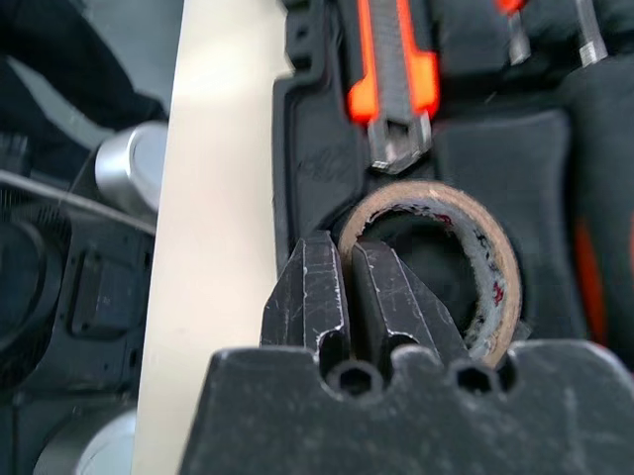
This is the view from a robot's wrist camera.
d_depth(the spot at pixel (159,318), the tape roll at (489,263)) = 0.044 meters
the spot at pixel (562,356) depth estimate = 0.049 meters
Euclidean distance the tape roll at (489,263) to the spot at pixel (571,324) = 0.022 meters
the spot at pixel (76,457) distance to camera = 0.239 meters
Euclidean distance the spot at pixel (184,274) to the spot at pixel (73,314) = 0.150 meters
